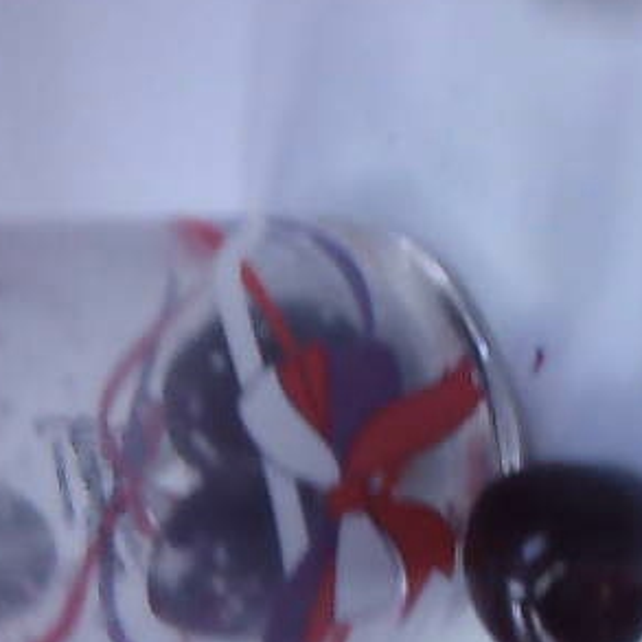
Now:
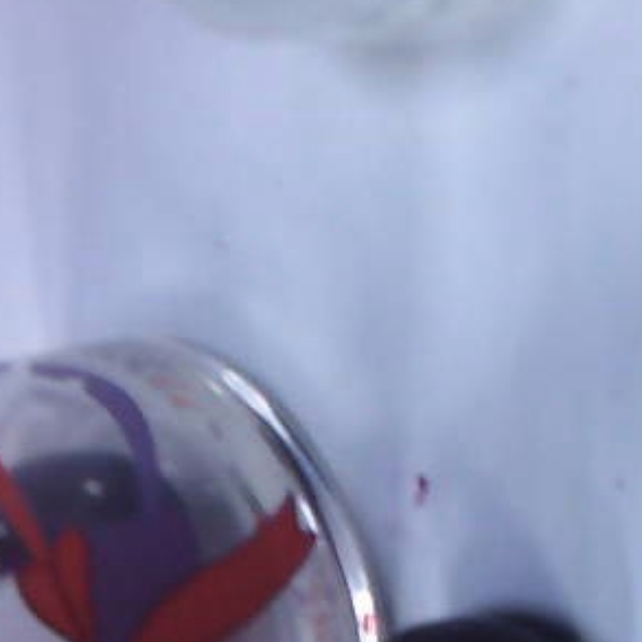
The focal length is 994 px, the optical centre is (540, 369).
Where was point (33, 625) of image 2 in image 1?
[289, 407]
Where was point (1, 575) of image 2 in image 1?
[266, 364]
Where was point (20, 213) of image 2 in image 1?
[224, 114]
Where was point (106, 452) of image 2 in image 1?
[334, 293]
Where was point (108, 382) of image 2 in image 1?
[333, 241]
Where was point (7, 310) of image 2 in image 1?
[194, 195]
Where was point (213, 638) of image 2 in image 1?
[397, 451]
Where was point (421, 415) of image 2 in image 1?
[566, 308]
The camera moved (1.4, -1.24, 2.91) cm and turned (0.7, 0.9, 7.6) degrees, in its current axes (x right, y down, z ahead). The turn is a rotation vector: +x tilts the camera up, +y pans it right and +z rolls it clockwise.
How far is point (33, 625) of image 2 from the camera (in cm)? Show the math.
In image 1: (289, 407)
Lens distortion: small
Corrected for the turn = (289, 407) rotated by (-0.7, -0.9, -7.6) degrees = (280, 453)
Disparity in x = 280 - 33 = 247 px
Pixels from centre = 280 - 540 = -260 px
Depth = (focal length × move right - pixels from centre × move ahead) / disparity = (994 × 1.4 - (-260) × 2.91) / 247 = (1391.6 - (-756.6)) / 247 = 2148.2 / 247 = 8.7 cm
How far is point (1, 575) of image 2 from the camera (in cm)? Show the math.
In image 1: (266, 364)
Lens distortion: small
Corrected for the turn = (266, 364) rotated by (-0.7, -0.9, -7.6) degrees = (252, 414)
Disparity in x = 252 - 1 = 251 px
Pixels from centre = 252 - 540 = -288 px
Depth = (focal length × move right - pixels from centre × move ahead) / disparity = (994 × 1.4 - (-288) × 2.91) / 251 = (1391.6 - (-838.08)) / 251 = 2229.68 / 251 = 8.9 cm
